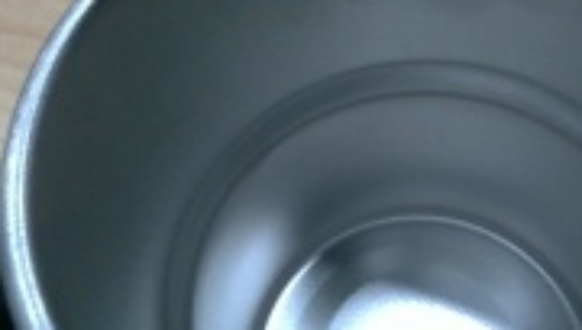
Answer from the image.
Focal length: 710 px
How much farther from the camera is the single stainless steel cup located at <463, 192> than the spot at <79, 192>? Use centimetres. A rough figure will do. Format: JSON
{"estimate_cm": 4}

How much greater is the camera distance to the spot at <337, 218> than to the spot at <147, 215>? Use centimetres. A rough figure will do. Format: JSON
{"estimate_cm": 3}

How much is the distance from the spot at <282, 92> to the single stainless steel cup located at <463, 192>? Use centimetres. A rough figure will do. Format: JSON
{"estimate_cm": 4}

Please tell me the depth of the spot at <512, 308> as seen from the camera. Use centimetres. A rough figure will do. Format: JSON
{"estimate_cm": 11}

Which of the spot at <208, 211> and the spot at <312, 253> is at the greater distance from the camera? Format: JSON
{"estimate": "spot at <312, 253>"}

